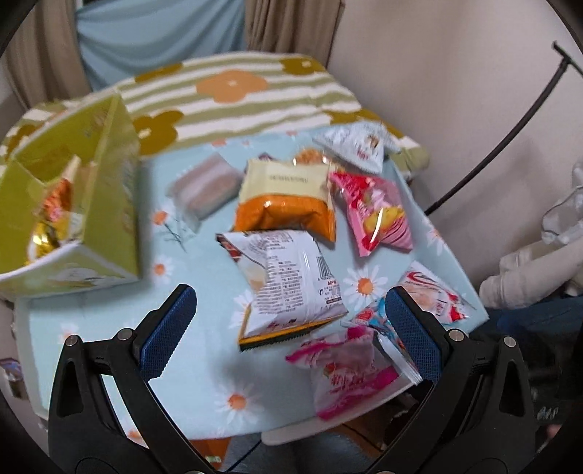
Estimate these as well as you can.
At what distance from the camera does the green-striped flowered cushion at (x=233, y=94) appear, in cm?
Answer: 73.8
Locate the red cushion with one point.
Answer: no red cushion in this image
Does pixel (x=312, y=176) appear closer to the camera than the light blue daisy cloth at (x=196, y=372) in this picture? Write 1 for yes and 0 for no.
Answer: 0
